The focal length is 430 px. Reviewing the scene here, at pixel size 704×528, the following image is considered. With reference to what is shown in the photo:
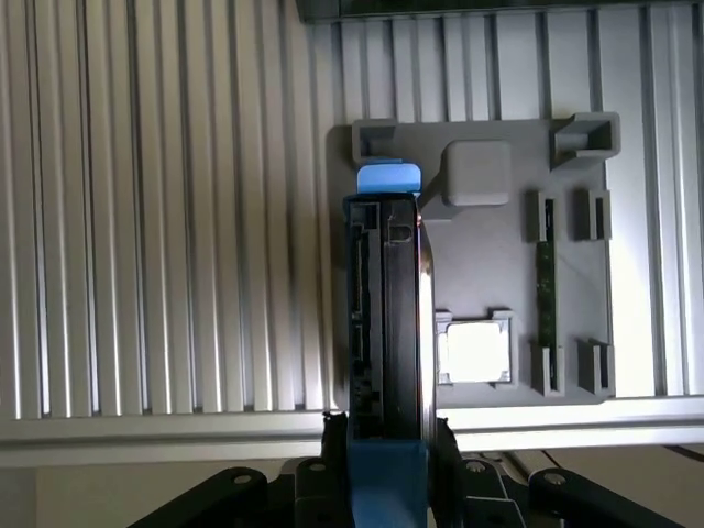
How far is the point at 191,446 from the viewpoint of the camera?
1.091 ft

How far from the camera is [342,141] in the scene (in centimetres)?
32.8

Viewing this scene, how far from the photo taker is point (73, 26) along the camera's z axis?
33.5cm

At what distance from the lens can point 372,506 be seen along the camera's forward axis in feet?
0.35

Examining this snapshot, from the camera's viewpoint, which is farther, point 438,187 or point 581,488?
point 438,187

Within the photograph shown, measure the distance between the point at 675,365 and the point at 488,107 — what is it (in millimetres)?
243

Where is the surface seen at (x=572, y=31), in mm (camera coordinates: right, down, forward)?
(169, -181, 326)

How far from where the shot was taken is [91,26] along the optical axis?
0.34 m

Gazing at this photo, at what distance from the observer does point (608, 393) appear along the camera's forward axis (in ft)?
0.98

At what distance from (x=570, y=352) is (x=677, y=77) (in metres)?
0.22

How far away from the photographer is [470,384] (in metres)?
0.32

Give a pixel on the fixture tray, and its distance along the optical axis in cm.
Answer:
(495, 275), 32.0 cm

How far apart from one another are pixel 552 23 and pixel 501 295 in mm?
211

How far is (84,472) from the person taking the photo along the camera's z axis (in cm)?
33.5

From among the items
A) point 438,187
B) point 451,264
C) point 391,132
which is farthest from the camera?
point 451,264

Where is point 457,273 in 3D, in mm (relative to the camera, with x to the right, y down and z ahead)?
(78, 3, 321)

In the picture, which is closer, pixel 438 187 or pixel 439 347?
pixel 438 187

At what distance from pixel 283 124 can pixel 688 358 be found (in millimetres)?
356

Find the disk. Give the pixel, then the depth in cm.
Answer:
(386,319), 11.3 cm
